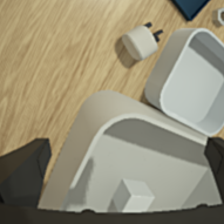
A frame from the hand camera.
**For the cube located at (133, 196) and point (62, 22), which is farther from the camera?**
the cube located at (133, 196)

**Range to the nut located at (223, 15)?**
272 mm

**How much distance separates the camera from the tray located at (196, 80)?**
298 mm

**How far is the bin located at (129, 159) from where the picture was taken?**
312 mm

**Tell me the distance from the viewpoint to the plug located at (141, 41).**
220 mm

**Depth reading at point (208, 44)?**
274 mm

